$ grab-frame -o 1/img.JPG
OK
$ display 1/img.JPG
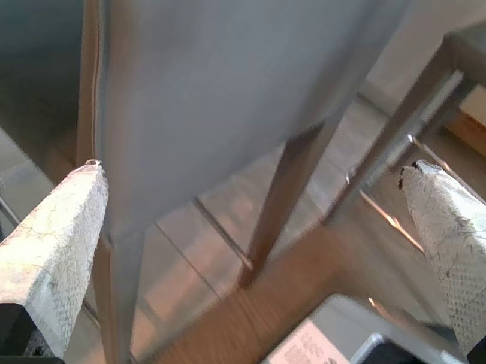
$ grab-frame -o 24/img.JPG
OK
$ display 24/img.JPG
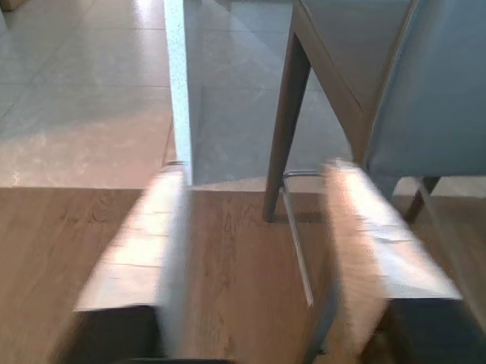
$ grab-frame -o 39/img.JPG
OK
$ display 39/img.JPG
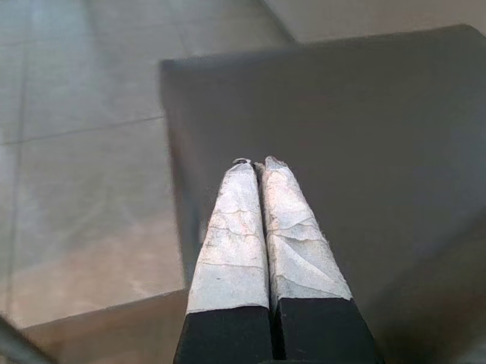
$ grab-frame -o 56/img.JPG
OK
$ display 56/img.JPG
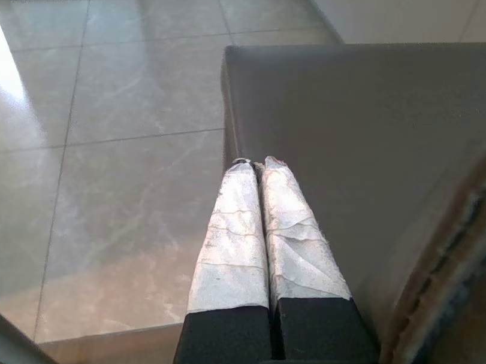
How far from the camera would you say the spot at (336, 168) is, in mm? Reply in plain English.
The spot at (336, 168) appears at a camera distance of 318 mm.
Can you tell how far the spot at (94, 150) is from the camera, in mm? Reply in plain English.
The spot at (94, 150) has a depth from the camera of 1087 mm.
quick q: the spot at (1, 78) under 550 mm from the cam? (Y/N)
N
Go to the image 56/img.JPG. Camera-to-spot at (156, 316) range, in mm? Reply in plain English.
The spot at (156, 316) lies at roughly 776 mm from the camera.
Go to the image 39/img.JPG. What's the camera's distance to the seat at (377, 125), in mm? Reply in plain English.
The seat at (377, 125) appears at a camera distance of 360 mm.
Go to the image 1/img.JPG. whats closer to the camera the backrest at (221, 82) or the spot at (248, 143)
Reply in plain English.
From the camera's viewpoint, the closer of the backrest at (221, 82) and the spot at (248, 143) is the backrest at (221, 82).
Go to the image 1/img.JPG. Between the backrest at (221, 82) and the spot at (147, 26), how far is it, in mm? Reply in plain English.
The vector from the spot at (147, 26) to the backrest at (221, 82) has a length of 84 mm.
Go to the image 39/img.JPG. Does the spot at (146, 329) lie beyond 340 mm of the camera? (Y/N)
Y
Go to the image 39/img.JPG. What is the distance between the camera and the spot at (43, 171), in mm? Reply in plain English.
The picture puts the spot at (43, 171) at a depth of 1025 mm.
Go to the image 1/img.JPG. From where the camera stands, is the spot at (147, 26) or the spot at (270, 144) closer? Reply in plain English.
For the spot at (147, 26) versus the spot at (270, 144), closer to the camera is the spot at (147, 26).
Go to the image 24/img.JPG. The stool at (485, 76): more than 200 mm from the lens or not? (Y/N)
Y
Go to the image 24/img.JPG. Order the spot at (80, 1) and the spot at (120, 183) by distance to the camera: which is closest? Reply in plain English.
Of the spot at (80, 1) and the spot at (120, 183), nearest the camera position is the spot at (120, 183).
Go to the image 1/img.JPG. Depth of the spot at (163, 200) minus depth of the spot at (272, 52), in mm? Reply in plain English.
From the camera, the spot at (163, 200) is more distant than the spot at (272, 52) by 42 mm.
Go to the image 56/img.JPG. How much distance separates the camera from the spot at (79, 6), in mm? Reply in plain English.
The distance between the camera and the spot at (79, 6) comes out to 1644 mm.
